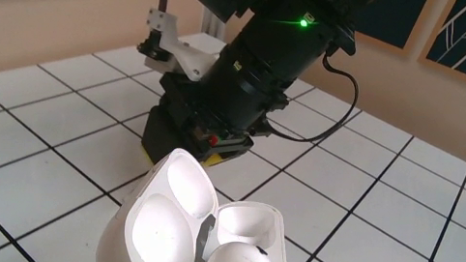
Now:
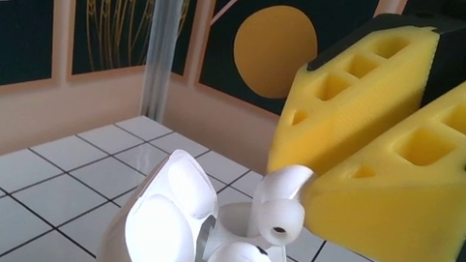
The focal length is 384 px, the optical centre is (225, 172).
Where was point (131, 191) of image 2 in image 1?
hidden
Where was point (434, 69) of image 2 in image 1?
out of view
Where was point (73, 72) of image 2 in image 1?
out of view
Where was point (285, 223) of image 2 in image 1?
moved
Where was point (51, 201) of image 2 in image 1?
[116, 100]
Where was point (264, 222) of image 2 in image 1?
moved
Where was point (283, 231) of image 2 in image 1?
moved
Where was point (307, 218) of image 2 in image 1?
moved
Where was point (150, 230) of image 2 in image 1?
on the gripper
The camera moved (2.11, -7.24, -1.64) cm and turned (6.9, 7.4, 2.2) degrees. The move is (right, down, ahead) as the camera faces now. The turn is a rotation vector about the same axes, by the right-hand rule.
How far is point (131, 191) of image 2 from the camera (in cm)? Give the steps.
Match in image 1: hidden, so can't triangulate
Depth by eye ≈ 62.1 cm
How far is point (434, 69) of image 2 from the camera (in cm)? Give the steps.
Match in image 1: out of view, so can't triangulate
Depth by eye ≈ 11.9 cm
